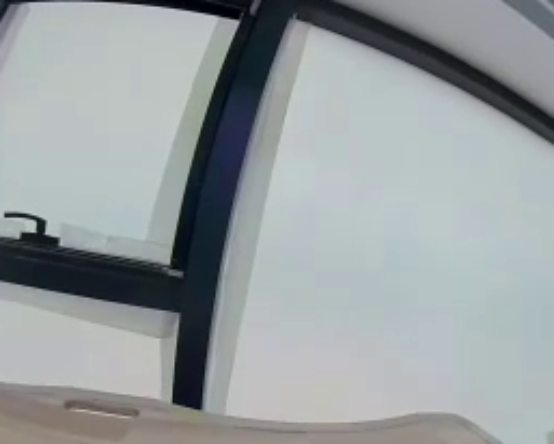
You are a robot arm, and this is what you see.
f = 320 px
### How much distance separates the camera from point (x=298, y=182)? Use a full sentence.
In this image, the depth of point (x=298, y=182) is roughly 944 millimetres.

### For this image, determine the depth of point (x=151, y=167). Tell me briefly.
Along the camera's viewing axis, point (x=151, y=167) is 916 millimetres out.

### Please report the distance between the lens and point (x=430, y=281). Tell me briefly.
Judging by eye, point (x=430, y=281) is 929 millimetres from the camera.

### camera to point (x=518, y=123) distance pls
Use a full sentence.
From where the picture was taken, point (x=518, y=123) is about 1018 millimetres away.

